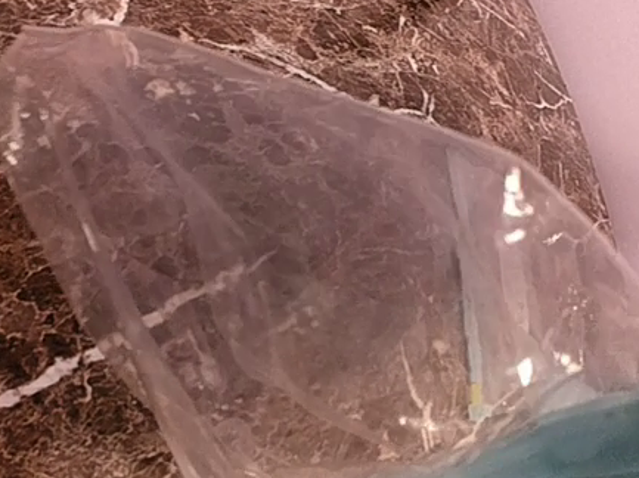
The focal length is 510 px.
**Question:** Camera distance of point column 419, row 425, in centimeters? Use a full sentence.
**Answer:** From where the picture was taken, point column 419, row 425 is about 28.1 centimeters away.

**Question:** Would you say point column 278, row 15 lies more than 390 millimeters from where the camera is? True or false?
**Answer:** false

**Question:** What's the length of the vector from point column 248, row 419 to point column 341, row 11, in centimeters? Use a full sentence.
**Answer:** The distance from point column 248, row 419 to point column 341, row 11 is 28.2 centimeters.

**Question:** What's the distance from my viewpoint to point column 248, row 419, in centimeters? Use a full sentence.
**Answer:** Point column 248, row 419 sits 21.4 centimeters from the camera.

